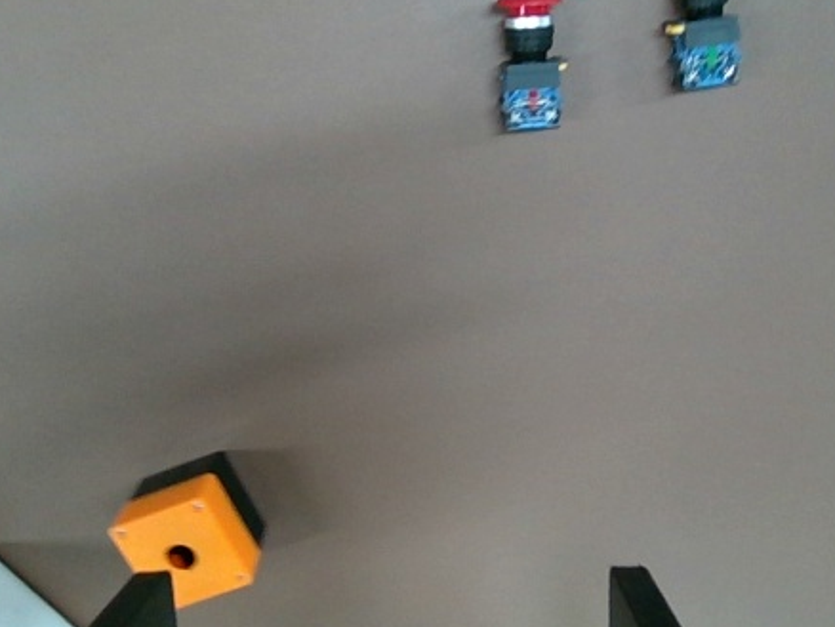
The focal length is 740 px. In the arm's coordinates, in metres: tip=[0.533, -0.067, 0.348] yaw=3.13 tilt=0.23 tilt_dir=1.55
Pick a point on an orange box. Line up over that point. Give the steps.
Orange box: pixel (189, 525)
Spot straight below the gripper: (419, 227)
Offset right in the picture ≈ -0.158 m
Offset up in the picture ≈ -0.189 m
Picture right, in the arm's axes = (cos(yaw), sin(yaw)) = (cos(3.13), sin(3.13)) = (-1.000, 0.012)
Picture up, in the arm's axes = (-sin(yaw), cos(yaw)) = (-0.012, -1.000)
Move = offset right × picture right + offset up × picture up = -0.158 × (-1.000, 0.012) + (-0.189) × (-0.012, -1.000) = (0.160, 0.187) m
Target = tip + move = (0.533, -0.067) + (0.160, 0.187) = (0.693, 0.120) m
Length of the move = √(0.160² + 0.187²) = 0.246 m
Lined up before moving (within 0.02 m)? 0.246 ≥ 0.02, so no
